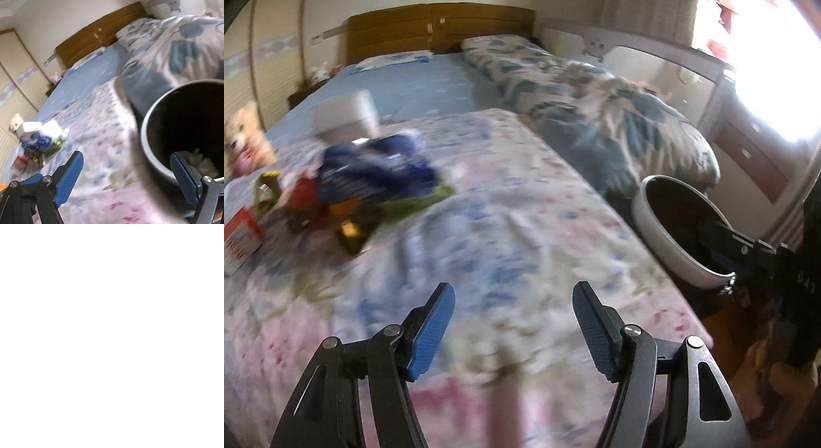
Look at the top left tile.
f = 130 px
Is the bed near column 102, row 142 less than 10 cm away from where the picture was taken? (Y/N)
N
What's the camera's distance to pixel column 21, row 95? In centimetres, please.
180.0 cm
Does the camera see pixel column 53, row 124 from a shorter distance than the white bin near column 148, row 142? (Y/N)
N
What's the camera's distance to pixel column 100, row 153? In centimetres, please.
24.0 cm
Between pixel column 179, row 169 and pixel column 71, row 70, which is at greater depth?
pixel column 71, row 70
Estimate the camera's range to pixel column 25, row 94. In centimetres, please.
188.0 cm
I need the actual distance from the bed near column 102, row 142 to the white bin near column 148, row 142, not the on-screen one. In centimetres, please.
10.5 cm
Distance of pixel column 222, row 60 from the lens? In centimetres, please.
23.5 cm
